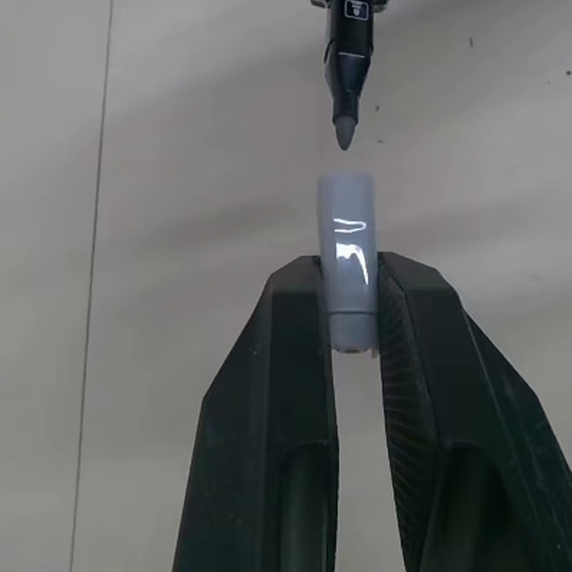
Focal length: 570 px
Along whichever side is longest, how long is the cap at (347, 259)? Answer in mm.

roughly 31 mm

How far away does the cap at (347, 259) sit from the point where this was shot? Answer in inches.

roughly 3.7 in

